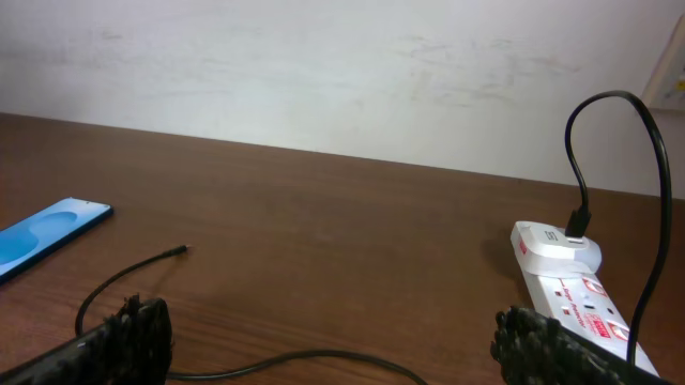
is the surface at (409, 312) closer than 200 mm to the camera
Write 1 for yes and 0 for no.
Answer:
0
Camera distance of the surface at (279, 340) in millimetres?
Answer:
286
Say the depth of the surface at (468, 322). In millimetres, please.
Answer:
313
